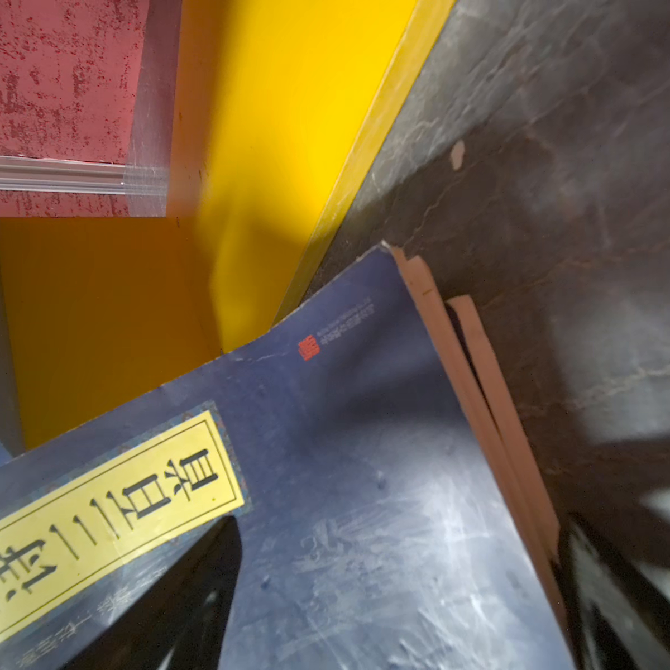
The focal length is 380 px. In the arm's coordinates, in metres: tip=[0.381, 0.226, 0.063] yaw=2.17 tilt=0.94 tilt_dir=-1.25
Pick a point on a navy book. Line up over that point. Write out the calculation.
Navy book: at (438, 598)
Spot straight below the gripper: (403, 530)
Offset right in the picture ≈ 0.010 m
Offset up in the picture ≈ -0.014 m
Picture right, in the arm's axes = (cos(yaw), sin(yaw)) = (cos(2.17), sin(2.17)) = (-0.564, 0.826)
Picture up, in the arm's axes = (-sin(yaw), cos(yaw)) = (-0.826, -0.564)
Move = offset right * picture right + offset up * picture up = 0.010 * (-0.564, 0.826) + (-0.014) * (-0.826, -0.564) = (0.006, 0.016) m
Goal = tip + move = (0.381, 0.226) + (0.006, 0.016) = (0.387, 0.242) m
Length of the move = sqrt(0.006^2 + 0.016^2) = 0.017 m
Lined up before the move (within 0.02 m)? 0.017 < 0.02, so yes
